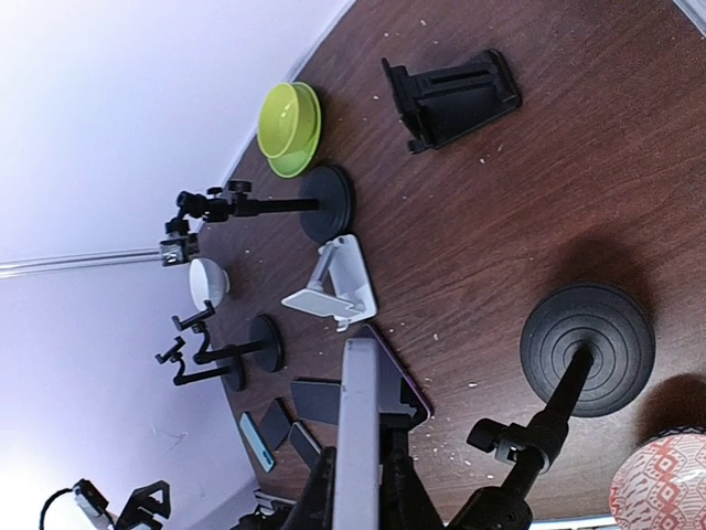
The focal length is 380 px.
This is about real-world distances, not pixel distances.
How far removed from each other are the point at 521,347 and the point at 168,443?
2.951 ft

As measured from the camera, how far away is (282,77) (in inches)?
23.05

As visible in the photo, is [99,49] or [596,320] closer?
[596,320]

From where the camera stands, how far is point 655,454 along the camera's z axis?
20.3 cm

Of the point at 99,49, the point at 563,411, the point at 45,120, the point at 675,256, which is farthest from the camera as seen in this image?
the point at 45,120

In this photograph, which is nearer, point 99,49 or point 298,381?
point 99,49

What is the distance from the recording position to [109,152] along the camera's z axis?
22.69 inches

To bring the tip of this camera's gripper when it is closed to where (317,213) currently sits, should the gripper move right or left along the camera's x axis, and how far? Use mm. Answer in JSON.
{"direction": "left", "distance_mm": 59}

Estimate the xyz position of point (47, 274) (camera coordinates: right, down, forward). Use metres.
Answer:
(-0.839, 0.033, 0.770)

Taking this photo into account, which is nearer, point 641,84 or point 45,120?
point 641,84

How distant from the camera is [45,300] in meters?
0.740

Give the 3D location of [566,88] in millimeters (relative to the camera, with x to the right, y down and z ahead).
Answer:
(186, -155, 274)

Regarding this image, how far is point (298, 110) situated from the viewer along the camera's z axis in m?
0.468

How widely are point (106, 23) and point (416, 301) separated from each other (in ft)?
1.811

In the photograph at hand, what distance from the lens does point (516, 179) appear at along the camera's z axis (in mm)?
324

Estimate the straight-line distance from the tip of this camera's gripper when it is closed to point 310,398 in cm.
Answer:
53.5

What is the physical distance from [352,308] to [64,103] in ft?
1.818

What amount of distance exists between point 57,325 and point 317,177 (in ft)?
2.639

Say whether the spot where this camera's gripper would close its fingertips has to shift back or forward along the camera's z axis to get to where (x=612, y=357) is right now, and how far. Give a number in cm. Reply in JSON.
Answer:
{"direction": "forward", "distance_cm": 13.3}

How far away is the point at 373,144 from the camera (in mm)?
452

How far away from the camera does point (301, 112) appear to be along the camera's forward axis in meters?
0.474

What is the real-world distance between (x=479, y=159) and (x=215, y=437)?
0.927 metres

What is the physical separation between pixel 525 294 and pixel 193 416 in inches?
35.07

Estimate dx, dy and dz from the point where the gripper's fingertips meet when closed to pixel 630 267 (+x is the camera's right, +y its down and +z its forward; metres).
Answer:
(0.224, -0.050, 0.162)

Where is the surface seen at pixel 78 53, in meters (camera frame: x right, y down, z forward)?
(-0.396, -0.295, 0.368)

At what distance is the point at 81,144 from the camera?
1.710 ft

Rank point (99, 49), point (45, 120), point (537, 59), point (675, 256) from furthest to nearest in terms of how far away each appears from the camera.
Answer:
1. point (45, 120)
2. point (99, 49)
3. point (537, 59)
4. point (675, 256)
